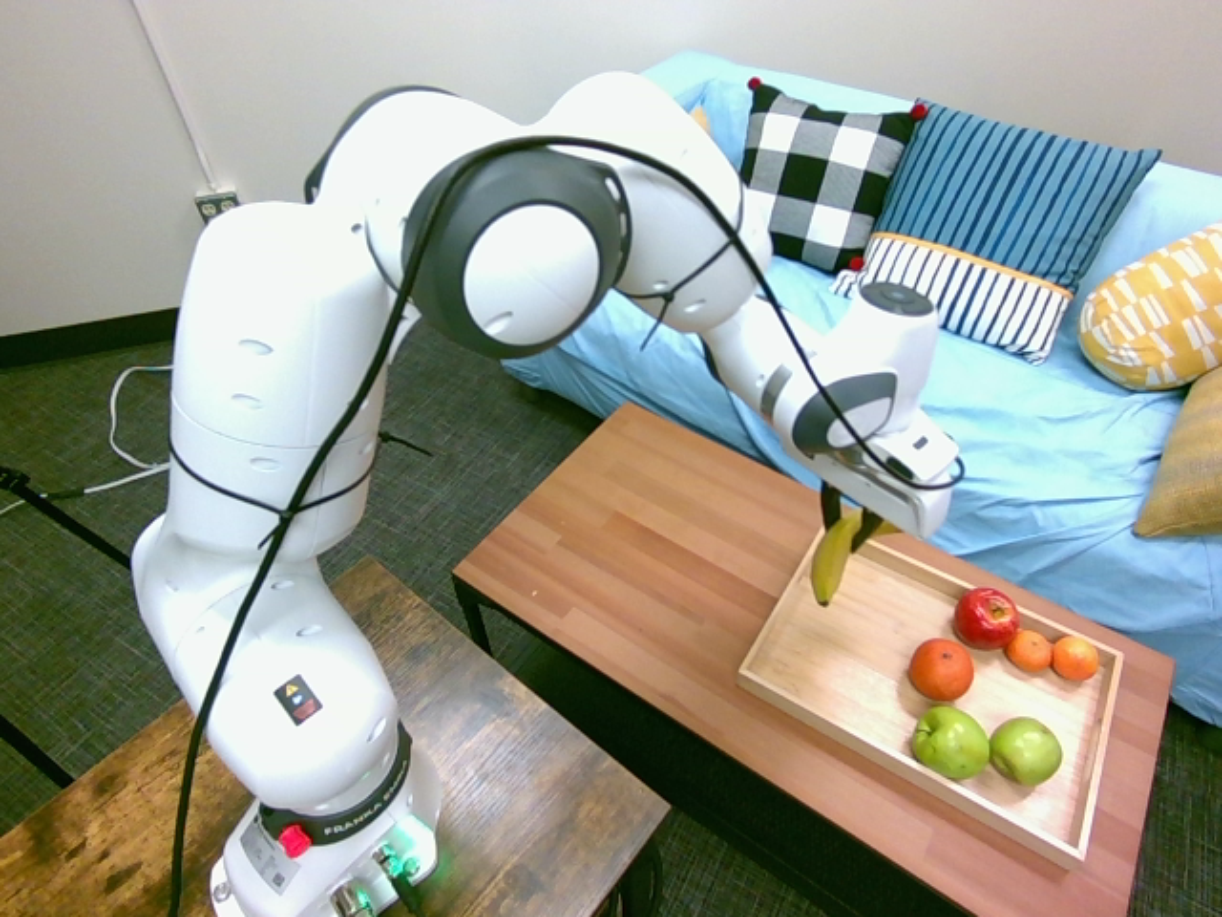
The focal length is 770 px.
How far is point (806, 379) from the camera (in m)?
0.690
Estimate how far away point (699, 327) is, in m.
0.530
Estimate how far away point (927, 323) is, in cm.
69.5
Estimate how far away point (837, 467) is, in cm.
86.9
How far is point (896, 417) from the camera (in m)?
0.758
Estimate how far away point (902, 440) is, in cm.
77.4
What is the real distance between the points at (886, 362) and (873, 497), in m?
0.204
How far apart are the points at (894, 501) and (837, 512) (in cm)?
11.0
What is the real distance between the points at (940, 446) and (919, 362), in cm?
11.1
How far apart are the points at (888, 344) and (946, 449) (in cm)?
15.4
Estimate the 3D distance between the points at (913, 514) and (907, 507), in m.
0.010
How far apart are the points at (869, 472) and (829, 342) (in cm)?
19.8
